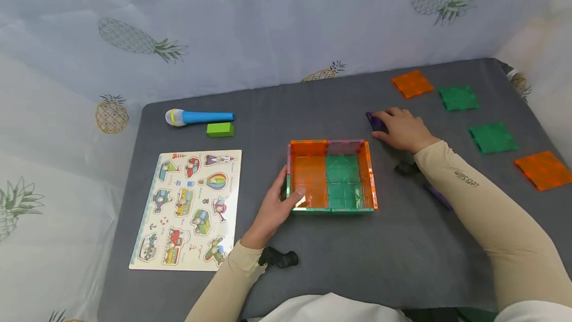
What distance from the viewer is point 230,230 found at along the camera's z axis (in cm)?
46.8

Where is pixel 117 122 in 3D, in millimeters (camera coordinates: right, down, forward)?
(-507, -128, 643)

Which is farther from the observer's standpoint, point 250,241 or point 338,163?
point 338,163

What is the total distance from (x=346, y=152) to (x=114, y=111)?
67.1 cm

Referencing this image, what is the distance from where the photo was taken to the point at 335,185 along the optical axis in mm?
482

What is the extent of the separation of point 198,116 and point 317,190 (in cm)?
37.8

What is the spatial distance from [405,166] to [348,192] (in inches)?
5.26

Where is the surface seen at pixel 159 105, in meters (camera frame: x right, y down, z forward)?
(-0.379, -0.184, 0.641)

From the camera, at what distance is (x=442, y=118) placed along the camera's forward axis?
51.1cm

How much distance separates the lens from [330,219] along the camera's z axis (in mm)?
459

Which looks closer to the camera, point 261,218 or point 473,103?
point 261,218

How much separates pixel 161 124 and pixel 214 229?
14.43 inches

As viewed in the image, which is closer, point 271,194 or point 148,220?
point 271,194

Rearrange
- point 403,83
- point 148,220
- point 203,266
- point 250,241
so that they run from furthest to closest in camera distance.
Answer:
point 403,83 → point 148,220 → point 203,266 → point 250,241

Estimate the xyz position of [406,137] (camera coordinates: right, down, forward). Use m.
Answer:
(0.233, -0.051, 0.411)

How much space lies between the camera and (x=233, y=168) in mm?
523

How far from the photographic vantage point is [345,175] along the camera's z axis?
0.488m

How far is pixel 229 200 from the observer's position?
494 millimetres

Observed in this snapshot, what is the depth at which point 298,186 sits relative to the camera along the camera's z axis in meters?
0.487

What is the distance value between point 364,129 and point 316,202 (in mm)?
235

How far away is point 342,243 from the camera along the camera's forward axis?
1.433 ft

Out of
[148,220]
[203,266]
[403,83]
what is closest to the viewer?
[203,266]

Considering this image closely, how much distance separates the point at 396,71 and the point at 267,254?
2.004 feet
